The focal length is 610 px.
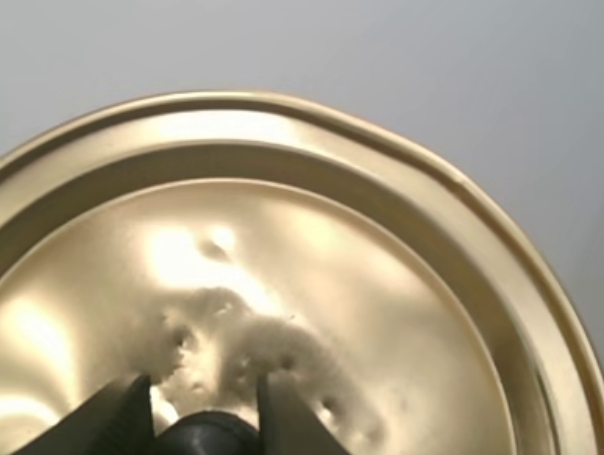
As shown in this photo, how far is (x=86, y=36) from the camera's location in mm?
379

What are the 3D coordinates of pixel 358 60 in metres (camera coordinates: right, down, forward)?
(0.037, -0.110, 0.408)

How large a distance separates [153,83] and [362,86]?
13.8 centimetres

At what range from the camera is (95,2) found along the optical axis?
0.379 m

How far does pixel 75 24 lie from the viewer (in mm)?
377

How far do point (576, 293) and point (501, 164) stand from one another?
124 millimetres

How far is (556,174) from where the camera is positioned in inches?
17.77

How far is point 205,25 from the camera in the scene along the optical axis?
1.283 ft

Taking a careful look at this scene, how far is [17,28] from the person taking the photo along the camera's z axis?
371 millimetres

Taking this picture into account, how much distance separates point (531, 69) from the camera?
1.429 ft

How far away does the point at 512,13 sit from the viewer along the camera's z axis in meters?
0.428

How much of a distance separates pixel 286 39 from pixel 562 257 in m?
0.260

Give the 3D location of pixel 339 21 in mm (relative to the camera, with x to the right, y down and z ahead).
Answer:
(24, -135, 403)

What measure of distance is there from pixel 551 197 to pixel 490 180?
5.4 centimetres

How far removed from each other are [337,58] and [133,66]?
0.436 feet

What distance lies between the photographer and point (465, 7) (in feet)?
1.375

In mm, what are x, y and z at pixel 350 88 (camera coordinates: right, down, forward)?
(32, -92, 409)
